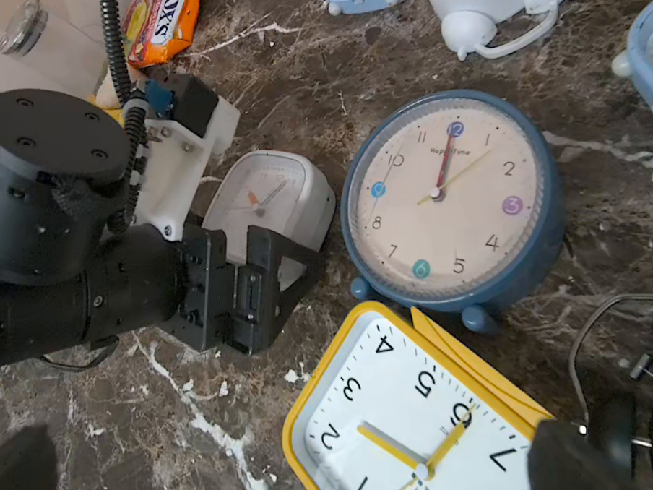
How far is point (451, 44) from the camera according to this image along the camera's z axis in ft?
1.113

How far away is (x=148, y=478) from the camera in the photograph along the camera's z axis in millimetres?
393

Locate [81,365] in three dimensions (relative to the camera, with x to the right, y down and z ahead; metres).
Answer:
(-0.244, 0.109, 0.485)

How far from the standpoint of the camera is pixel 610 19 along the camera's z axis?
29.1cm

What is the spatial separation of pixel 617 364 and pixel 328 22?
0.330 metres

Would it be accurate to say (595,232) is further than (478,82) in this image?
No

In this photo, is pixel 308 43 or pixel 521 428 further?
pixel 308 43

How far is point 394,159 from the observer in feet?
1.026

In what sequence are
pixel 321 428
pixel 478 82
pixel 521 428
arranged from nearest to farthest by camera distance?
pixel 521 428 → pixel 321 428 → pixel 478 82

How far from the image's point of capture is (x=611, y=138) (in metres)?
0.274

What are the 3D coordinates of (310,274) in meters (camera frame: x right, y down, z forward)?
(-0.012, 0.017, 0.335)

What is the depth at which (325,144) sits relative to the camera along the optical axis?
0.389 metres

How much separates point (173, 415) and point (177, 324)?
13.7 cm

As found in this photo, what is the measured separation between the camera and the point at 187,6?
552 mm

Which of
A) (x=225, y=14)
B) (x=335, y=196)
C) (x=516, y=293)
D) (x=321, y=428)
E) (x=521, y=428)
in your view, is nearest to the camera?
(x=521, y=428)

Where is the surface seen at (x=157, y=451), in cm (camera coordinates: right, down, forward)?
(-13.4, 14.7, 39.6)

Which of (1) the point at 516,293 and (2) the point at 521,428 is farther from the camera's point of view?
(1) the point at 516,293

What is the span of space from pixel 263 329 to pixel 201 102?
13.0cm

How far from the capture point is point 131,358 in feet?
1.460

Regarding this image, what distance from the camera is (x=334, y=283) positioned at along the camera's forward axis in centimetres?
34.8

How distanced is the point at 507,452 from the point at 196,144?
0.215 m

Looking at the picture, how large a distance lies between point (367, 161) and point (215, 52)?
0.968ft

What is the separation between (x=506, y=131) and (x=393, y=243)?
8.7 centimetres
